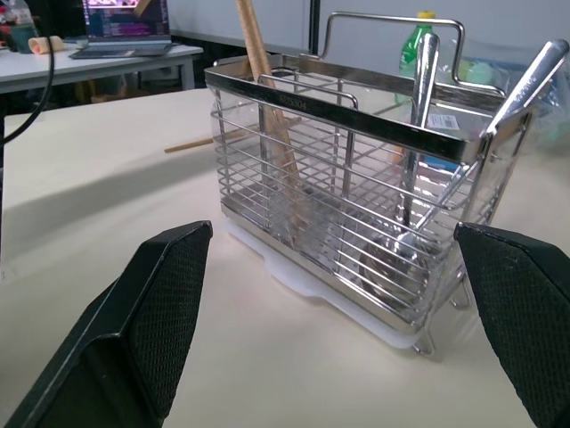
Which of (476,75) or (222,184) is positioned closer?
(222,184)

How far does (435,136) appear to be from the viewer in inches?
6.07

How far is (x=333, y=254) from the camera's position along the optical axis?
0.24m

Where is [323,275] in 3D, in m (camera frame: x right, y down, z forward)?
(0.031, 0.044, 0.258)

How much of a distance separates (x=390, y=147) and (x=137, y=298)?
166mm

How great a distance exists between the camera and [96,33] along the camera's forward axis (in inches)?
47.40

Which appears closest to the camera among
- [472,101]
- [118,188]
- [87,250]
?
[472,101]

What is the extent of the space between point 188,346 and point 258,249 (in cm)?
21.6

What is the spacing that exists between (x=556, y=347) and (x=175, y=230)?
3.23 inches

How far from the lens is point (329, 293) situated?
0.26 metres

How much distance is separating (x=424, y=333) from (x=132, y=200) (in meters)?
0.31

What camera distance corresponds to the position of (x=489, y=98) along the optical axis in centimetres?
20.5

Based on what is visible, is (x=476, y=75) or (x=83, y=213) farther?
(x=476, y=75)

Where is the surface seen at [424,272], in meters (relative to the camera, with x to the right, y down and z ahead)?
(0.081, 0.033, 0.199)

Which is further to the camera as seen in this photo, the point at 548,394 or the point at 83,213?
the point at 83,213

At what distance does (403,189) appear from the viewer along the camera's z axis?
0.19m

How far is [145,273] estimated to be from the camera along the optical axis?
6.7cm

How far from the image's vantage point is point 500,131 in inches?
6.43

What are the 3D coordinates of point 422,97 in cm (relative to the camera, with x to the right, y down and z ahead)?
(9.1, -7.6, 22.5)

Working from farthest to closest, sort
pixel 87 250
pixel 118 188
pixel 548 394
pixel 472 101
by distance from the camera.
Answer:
pixel 118 188 > pixel 87 250 > pixel 472 101 > pixel 548 394

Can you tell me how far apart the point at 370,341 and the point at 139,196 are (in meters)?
0.28

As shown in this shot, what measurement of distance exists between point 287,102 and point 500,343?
0.543 feet

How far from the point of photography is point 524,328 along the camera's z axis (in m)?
0.07
